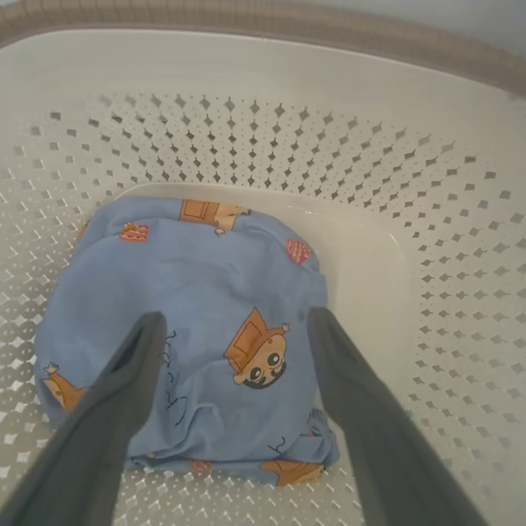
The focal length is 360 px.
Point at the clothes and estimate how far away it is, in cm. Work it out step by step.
Position in the image: (190, 286)
Edges: (177, 471), (212, 201)
Span in the image = sqrt((212 - 177)**2 + (471 - 201)**2) = 272 px
Actual span ~ 15.1 cm
Depth = focal length * actual span / span in the image = 360 * 15.1 / 272 = 20.0 cm
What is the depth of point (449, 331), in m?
0.20
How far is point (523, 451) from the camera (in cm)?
14.3
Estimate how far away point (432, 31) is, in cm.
11.6
